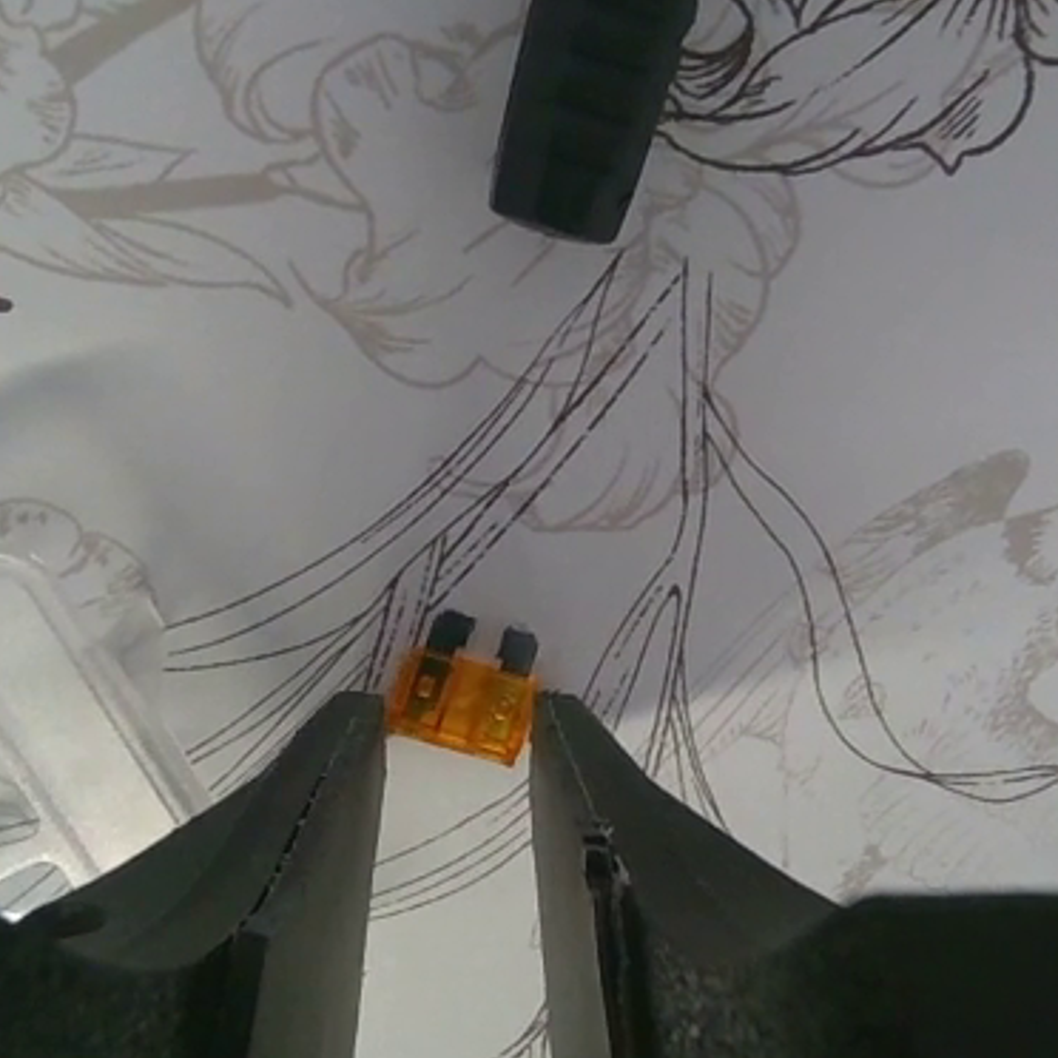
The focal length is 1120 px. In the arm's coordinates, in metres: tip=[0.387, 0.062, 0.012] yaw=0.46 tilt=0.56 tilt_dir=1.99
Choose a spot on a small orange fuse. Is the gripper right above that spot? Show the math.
Small orange fuse: at (459, 703)
Spot straight below the gripper: (429, 719)
Error right in the picture ~ 0.004 m
Error up in the picture ~ 0.004 m
Picture right, in the arm's axes = (cos(yaw), sin(yaw)) = (cos(0.46), sin(0.46)) = (0.896, 0.444)
Picture up, in the arm's axes = (-sin(yaw), cos(yaw)) = (-0.444, 0.896)
Move = error right * picture right + error up * picture up = 0.004 * (0.896, 0.444) + 0.004 * (-0.444, 0.896) = (0.002, 0.005) m
Goal = tip + move = (0.387, 0.062) + (0.002, 0.005) = (0.389, 0.067) m
Length of the move = sqrt(0.002**2 + 0.005**2) = 0.005 m
Lined up (within 0.02 m)? 0.005 < 0.02, so yes
